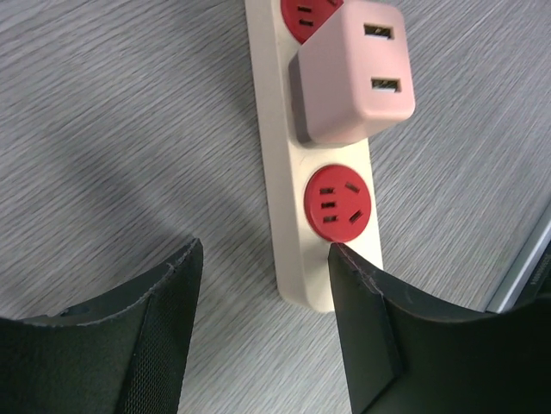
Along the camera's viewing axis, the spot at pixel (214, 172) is 162mm out.
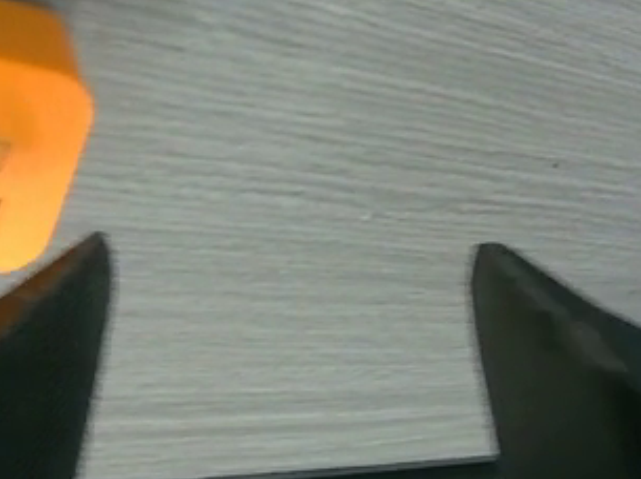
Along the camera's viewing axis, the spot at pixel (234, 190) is 226mm out.
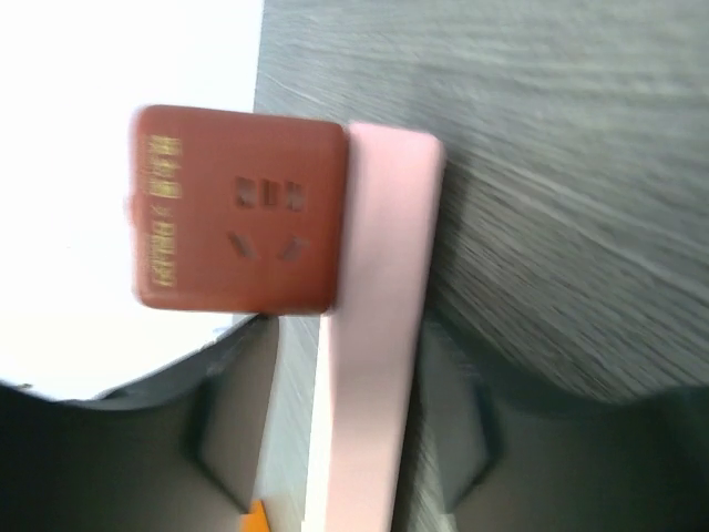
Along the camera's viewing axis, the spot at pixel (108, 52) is 386mm out.
